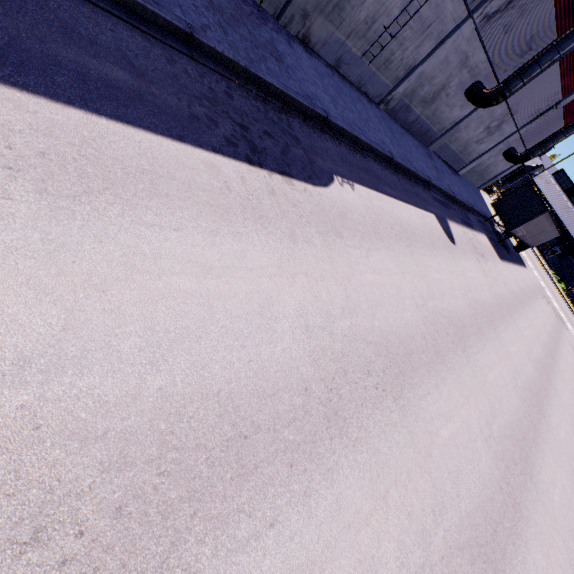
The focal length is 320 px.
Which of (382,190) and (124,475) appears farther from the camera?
(382,190)

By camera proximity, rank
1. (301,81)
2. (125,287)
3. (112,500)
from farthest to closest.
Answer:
(301,81) > (125,287) > (112,500)

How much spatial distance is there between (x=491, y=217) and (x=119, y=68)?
31630mm

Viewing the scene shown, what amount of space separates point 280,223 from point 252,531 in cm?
484

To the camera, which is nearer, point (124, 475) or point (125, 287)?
point (124, 475)

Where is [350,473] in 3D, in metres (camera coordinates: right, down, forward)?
(0.89, 2.65, 4.45)

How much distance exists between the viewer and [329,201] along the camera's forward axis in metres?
8.32

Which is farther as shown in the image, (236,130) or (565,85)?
(565,85)

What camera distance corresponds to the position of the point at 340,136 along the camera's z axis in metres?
11.3

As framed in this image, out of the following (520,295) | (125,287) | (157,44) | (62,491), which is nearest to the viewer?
(62,491)

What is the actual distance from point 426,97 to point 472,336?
1487 cm

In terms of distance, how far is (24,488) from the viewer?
2.23 meters

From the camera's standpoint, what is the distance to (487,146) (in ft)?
91.2

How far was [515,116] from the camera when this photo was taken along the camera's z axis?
82.0ft

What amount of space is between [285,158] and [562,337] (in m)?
33.1

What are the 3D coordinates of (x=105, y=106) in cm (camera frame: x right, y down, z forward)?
(-258, -255, 457)

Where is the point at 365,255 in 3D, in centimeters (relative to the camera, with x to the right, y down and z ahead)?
(199, -79, 828)

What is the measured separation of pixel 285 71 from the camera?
32.3ft

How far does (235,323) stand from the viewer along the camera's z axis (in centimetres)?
432

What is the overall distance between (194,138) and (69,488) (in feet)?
17.3

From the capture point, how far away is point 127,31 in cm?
578

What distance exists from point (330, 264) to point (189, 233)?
3276 millimetres

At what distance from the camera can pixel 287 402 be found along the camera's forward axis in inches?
169
